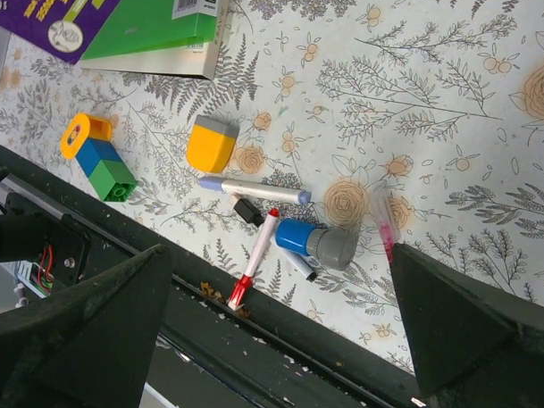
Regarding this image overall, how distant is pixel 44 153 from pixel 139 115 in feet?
0.651

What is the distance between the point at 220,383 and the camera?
0.388m

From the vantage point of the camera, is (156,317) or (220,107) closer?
(156,317)

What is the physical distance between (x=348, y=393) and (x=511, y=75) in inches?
11.15

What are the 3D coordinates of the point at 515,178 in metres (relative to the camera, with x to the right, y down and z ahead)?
(0.176, -0.019, 0.271)

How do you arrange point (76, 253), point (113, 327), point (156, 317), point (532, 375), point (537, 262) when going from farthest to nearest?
point (76, 253) > point (537, 262) > point (156, 317) > point (113, 327) > point (532, 375)

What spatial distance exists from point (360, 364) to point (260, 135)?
0.760 feet

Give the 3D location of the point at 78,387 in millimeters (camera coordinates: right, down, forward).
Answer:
(-42, 40, 84)

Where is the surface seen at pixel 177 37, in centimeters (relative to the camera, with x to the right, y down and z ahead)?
(-9.6, -17.0, 39.4)

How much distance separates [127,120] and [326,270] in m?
0.308

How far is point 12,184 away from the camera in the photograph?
59.0cm

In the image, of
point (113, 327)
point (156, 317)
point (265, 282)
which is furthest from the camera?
point (265, 282)

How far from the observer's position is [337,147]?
1.116 feet

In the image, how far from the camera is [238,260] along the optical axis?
1.272 feet

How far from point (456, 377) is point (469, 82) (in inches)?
10.24

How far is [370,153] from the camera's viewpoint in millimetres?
325

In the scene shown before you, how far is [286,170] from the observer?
364 mm

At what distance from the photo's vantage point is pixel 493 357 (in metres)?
0.076

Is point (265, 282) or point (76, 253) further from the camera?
point (76, 253)

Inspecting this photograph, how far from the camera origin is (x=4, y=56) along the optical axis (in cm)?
64.9

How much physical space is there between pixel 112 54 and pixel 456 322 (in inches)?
19.67

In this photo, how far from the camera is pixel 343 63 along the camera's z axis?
1.115 ft
